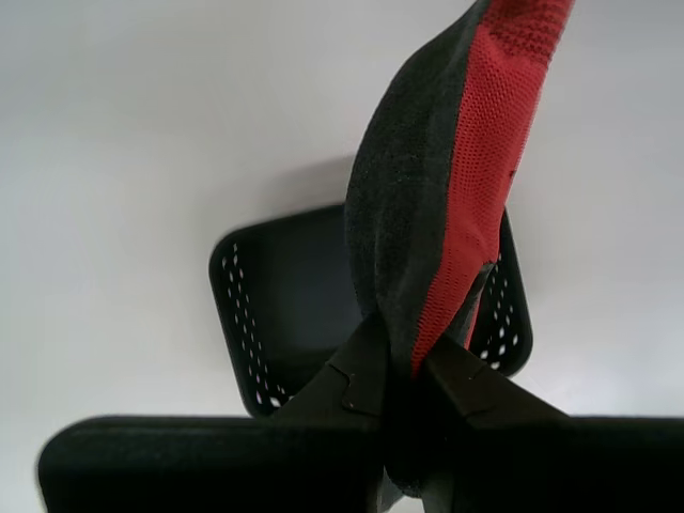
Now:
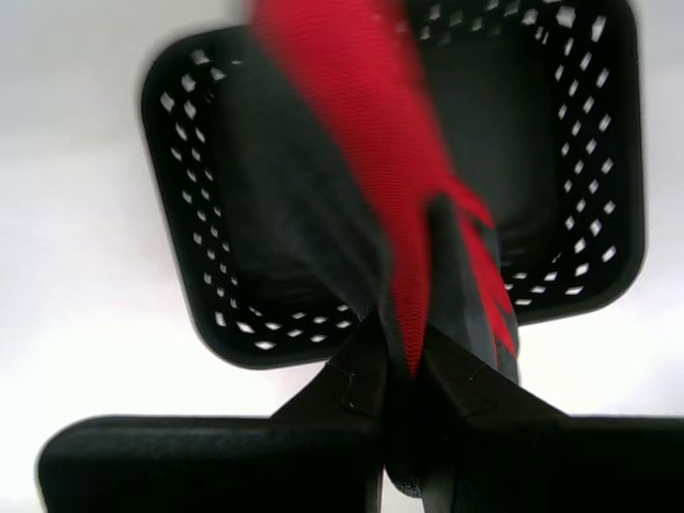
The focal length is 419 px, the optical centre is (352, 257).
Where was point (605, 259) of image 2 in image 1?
[514, 342]
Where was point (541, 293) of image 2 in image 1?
hidden
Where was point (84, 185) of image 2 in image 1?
[162, 307]
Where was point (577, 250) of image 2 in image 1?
[501, 335]
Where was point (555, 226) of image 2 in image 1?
[488, 316]
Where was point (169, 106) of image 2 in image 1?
[224, 264]
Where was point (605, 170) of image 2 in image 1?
[505, 285]
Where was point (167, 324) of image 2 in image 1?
[218, 400]
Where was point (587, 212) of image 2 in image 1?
[502, 309]
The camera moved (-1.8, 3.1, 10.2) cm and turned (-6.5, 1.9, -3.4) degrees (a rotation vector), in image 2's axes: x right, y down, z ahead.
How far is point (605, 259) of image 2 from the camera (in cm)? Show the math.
Match in image 1: (514, 342)
Lens distortion: small
Corrected for the turn = (514, 342) rotated by (6.5, -1.9, 3.4) degrees = (492, 301)
Parallax in x = 492 - 605 = -113 px
Pixels from centre = 492 - 352 = 140 px
Depth = (focal length · move right - pixels from centre · move ahead) / parallax = (419 · (-1.8) - 140 · 10.2) / (-113) = (-754.2 - 1428) / (-113) = -2182.2 / (-113) = 19.3 cm
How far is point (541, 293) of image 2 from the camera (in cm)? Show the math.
Match in image 1: hidden, so can't triangulate
Depth by eye ≈ 20.5 cm
